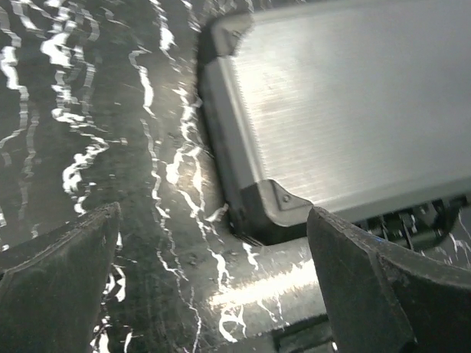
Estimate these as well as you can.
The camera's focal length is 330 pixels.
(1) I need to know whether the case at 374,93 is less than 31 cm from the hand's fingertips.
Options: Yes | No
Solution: Yes
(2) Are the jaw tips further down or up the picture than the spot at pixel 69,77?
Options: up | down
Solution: down
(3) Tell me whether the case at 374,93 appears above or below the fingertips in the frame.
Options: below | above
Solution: above
